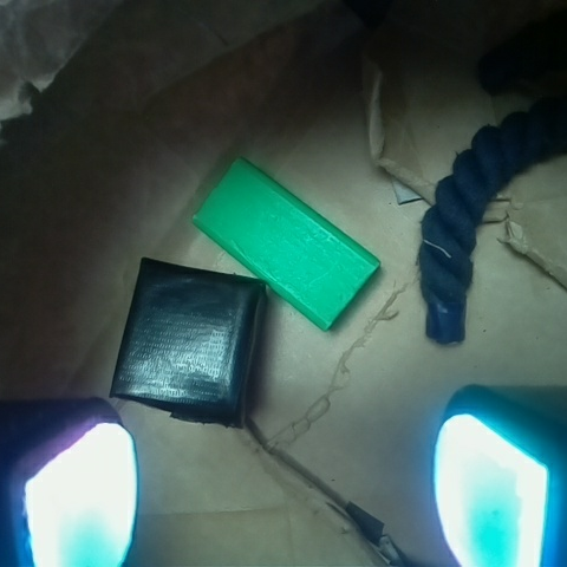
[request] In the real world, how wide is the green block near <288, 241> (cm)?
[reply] 2.9 centimeters.
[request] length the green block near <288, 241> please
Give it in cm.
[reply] 6.1 centimeters.
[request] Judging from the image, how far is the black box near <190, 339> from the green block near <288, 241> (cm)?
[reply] 4.5 centimeters.
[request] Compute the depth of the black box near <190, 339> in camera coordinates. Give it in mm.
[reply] 122 millimeters.
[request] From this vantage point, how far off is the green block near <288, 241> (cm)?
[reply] 12.9 centimeters.
